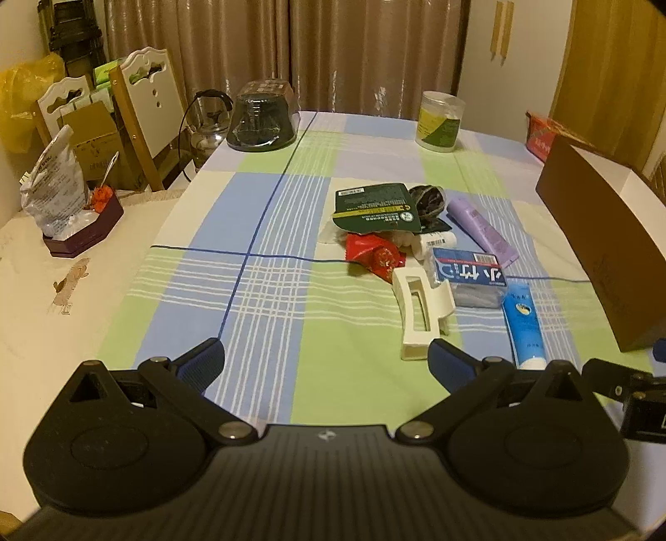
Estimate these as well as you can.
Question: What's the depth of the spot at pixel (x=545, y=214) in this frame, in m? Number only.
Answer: 0.409

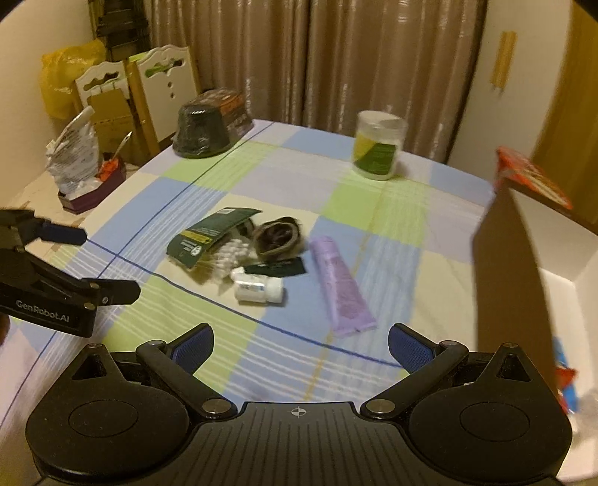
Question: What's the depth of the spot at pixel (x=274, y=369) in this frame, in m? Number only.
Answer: 0.236

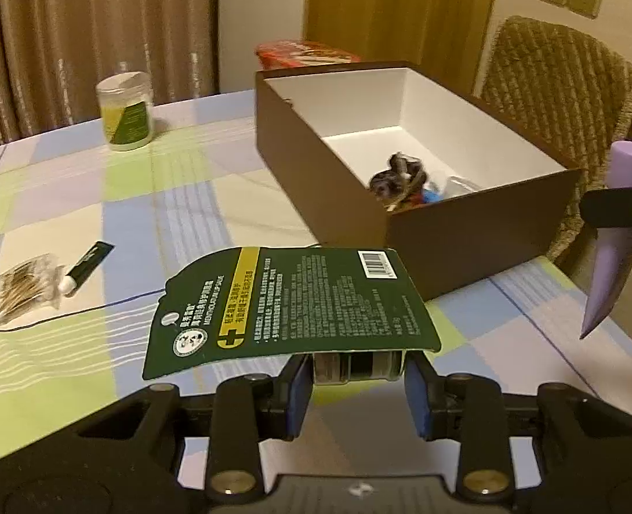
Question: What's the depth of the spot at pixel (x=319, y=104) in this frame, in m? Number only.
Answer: 0.593

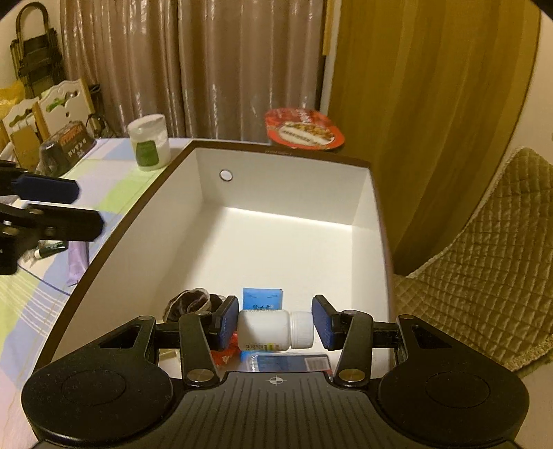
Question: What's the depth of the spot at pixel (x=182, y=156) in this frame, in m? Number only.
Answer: 0.311

